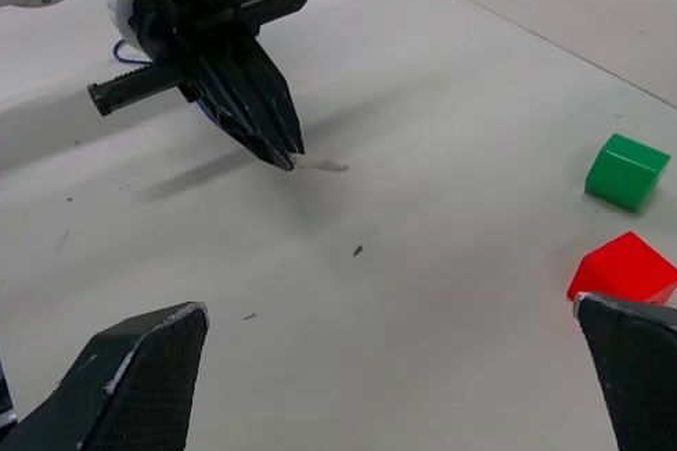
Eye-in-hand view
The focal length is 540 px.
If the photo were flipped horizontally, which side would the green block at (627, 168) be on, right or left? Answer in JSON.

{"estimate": "left"}

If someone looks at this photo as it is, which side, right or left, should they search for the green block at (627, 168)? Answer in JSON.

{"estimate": "right"}

